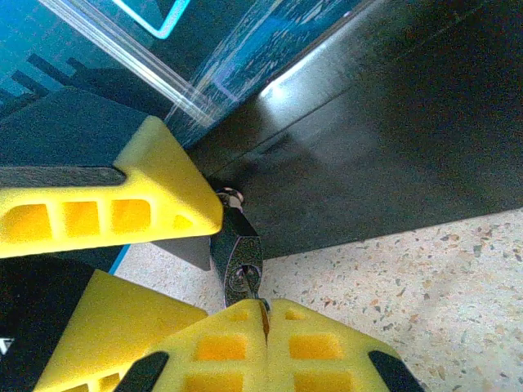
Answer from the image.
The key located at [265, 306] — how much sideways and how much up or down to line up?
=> left by 0.0 cm, up by 0.9 cm
